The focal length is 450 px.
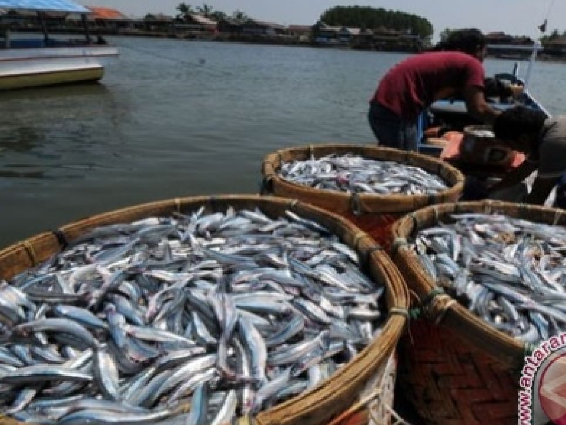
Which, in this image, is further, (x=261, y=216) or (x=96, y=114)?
(x=96, y=114)

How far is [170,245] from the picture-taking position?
9.45 ft

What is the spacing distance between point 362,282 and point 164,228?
139cm

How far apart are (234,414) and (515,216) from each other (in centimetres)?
283

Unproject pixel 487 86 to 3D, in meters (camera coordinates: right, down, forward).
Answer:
(4.80, -2.94, 10.53)

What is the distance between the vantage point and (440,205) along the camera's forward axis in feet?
11.0

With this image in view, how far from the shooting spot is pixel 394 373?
2.15 meters

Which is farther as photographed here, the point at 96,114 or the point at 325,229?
the point at 96,114

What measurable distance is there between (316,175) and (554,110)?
2139cm

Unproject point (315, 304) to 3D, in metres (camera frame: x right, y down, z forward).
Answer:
(0.17, 0.46, 2.28)

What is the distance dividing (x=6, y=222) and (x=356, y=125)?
42.4 feet

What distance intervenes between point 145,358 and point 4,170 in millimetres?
10273

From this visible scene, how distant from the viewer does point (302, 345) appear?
1952 millimetres

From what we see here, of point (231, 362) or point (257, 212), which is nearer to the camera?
point (231, 362)

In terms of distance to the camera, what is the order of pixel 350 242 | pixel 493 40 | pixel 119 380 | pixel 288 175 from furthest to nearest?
pixel 493 40 → pixel 288 175 → pixel 350 242 → pixel 119 380

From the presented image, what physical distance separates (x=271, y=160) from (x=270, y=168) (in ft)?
0.88

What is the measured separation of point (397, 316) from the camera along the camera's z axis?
1997 millimetres

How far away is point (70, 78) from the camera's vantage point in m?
20.6

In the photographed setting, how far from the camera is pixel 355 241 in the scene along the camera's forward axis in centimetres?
291

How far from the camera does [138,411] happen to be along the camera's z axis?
161 cm

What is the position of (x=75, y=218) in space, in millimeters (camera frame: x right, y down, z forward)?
(-3595, 110, 7944)

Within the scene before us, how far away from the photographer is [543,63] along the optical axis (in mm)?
78389

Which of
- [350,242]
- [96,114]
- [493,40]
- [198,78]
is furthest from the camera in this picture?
[493,40]
